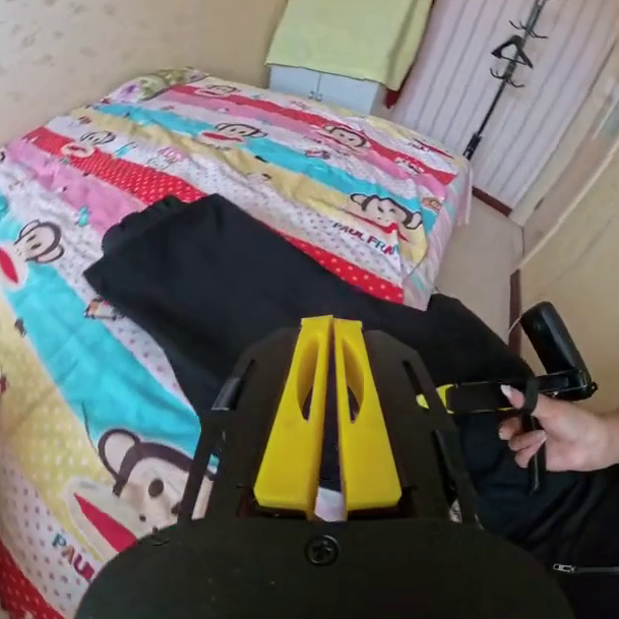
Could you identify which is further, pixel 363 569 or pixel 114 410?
pixel 114 410

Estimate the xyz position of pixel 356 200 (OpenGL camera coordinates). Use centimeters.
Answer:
(10.2, 24.7, -62.0)

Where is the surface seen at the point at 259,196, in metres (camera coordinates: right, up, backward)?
(-0.106, 0.233, -0.570)

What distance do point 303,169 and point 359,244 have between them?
0.991 ft

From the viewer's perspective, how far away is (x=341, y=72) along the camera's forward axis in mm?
1465

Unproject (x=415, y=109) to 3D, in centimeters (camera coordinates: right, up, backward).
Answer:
(76.2, 154.1, -179.4)

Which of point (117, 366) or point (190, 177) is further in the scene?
point (190, 177)

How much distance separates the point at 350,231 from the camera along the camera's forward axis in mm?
536

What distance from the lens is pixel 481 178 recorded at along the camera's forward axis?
6.589 feet

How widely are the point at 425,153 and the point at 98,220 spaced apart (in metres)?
0.964

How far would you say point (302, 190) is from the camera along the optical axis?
61.4 centimetres

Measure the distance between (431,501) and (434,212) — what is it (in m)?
0.699

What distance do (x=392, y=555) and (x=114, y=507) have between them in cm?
33.0

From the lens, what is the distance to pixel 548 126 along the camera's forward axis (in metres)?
1.376

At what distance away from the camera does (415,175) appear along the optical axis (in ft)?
2.464

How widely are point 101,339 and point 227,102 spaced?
1.024 meters

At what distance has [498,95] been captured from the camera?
1.366 metres

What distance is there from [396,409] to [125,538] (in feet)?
1.063

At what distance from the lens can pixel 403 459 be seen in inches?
2.56

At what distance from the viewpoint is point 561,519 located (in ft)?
0.749

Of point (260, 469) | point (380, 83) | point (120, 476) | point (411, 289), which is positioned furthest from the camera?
point (380, 83)

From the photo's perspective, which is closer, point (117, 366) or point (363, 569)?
point (363, 569)

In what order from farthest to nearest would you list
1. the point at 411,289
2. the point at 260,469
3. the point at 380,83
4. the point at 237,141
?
1. the point at 380,83
2. the point at 237,141
3. the point at 411,289
4. the point at 260,469
